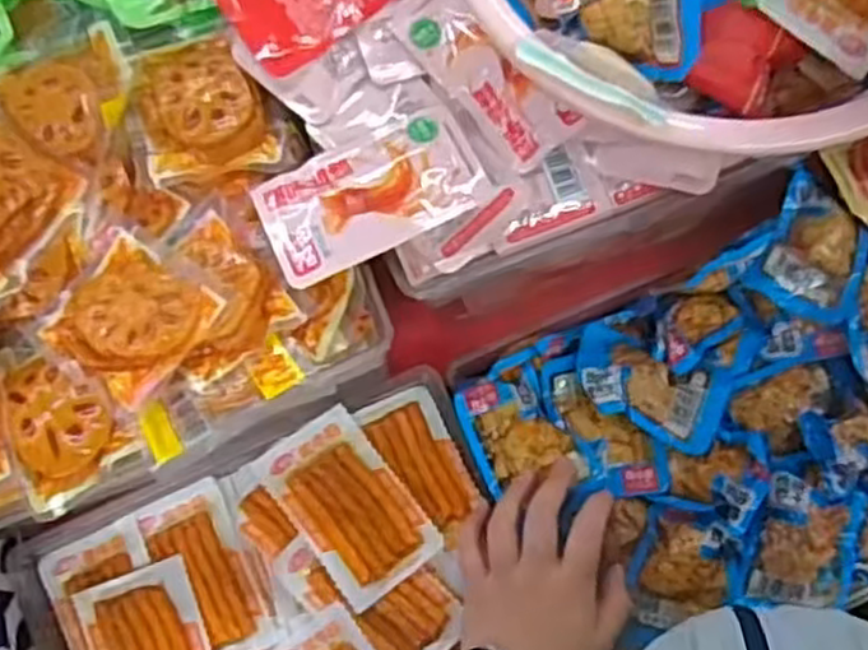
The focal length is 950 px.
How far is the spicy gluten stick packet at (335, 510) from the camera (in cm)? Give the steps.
Edges: (289, 436), (400, 584)
Actual span ≈ 12.0 cm
Apparent span = √((400 − 289)² + (584 − 436)²) = 185 px
Distance from the camera = focal length × actual span ÷ apparent span = 950 × 12.0 ÷ 185 = 61.6 cm
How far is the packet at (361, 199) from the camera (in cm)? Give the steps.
Edges: (268, 242), (471, 145)
Actual span ≈ 13.2 cm
Apparent span = √((471 − 268)² + (242 − 145)²) = 225 px
Distance from the camera = focal length × actual span ÷ apparent span = 950 × 13.2 ÷ 225 = 55.7 cm
